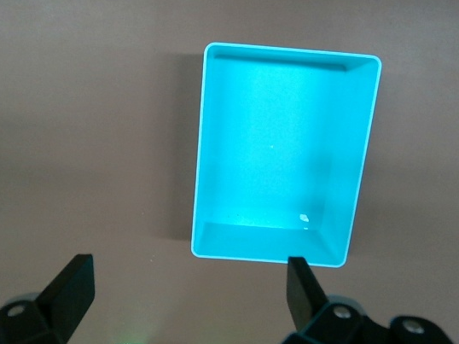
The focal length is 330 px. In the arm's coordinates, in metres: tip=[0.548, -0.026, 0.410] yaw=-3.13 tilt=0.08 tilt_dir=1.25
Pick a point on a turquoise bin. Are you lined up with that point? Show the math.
Turquoise bin: at (286, 113)
Where the gripper would land: (213, 132)
Error right in the image ~ 0.124 m
Error up in the image ~ 0.034 m
Image right, in the arm's axes = (cos(yaw), sin(yaw)) = (cos(-3.13), sin(-3.13)) = (-1.000, -0.012)
Image up, in the arm's axes = (-sin(yaw), cos(yaw)) = (0.012, -1.000)
Move = error right * image right + error up * image up = 0.124 * (-1.000, -0.012) + 0.034 * (0.012, -1.000) = (-0.124, -0.035) m
Goal = tip + move = (0.548, -0.026) + (-0.124, -0.035) = (0.424, -0.061) m
Length of the move = sqrt((-0.124)**2 + (-0.035)**2) = 0.129 m
Lined up (within 0.02 m)? 0.129 >= 0.02, so no
